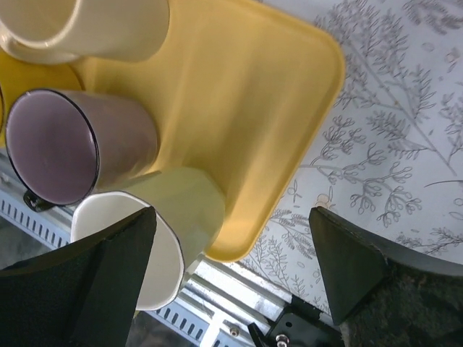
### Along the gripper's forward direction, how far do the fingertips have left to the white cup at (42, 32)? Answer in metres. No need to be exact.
Roughly 0.12 metres.

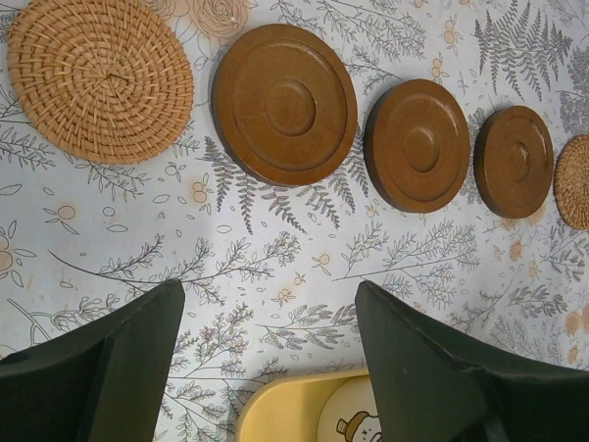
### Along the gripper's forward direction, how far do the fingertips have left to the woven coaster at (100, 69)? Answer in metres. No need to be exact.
Roughly 0.13 metres.

